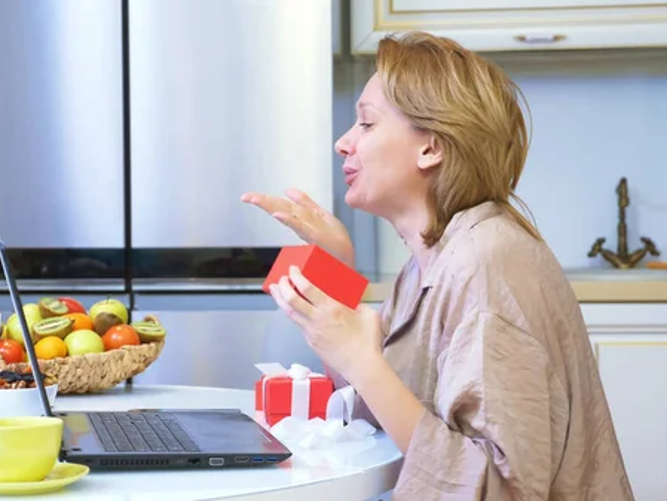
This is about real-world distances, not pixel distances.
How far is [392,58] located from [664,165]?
212 cm

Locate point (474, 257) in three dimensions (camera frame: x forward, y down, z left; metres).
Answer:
(1.44, 0.01, -0.16)

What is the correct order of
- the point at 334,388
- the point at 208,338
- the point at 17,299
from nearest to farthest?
the point at 17,299 → the point at 334,388 → the point at 208,338

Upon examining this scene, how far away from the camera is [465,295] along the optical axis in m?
1.42

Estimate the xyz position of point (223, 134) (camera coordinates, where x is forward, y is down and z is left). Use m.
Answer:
(3.02, -0.28, 0.27)

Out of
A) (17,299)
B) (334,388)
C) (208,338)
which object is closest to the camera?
(17,299)

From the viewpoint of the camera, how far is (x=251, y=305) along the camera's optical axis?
3.02 m

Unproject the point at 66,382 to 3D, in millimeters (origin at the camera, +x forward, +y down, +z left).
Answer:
(1810, 194, 393)

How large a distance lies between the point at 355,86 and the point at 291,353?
1.42 meters

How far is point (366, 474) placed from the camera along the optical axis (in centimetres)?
132

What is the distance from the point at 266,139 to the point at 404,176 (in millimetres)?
1404

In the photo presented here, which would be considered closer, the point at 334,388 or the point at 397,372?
the point at 397,372

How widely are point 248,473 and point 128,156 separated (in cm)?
187

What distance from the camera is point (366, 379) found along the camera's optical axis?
138 cm

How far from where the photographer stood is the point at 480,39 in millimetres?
3177

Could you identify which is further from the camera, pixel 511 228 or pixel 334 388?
pixel 334 388

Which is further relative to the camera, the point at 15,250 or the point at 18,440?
the point at 15,250

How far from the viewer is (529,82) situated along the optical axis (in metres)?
3.56

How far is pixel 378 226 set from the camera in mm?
3576

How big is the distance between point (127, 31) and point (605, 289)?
1325 mm

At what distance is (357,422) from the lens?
5.07 ft

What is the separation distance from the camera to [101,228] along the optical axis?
306 centimetres

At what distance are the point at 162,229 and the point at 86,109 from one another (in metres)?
0.35
